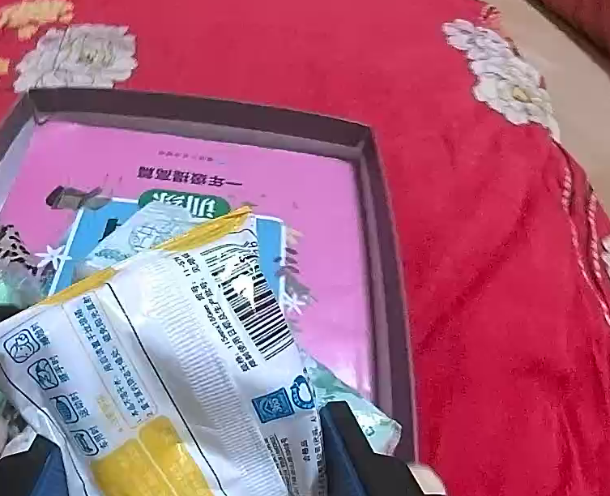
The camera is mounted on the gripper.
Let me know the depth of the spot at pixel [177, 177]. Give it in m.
about 0.284 meters
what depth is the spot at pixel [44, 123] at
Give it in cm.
about 28.3 centimeters
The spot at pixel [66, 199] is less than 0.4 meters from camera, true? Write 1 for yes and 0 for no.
1
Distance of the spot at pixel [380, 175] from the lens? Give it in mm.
about 283 millimeters
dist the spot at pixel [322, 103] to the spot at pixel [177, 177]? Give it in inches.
about 5.7 inches
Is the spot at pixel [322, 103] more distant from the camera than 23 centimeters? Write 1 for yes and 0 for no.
1
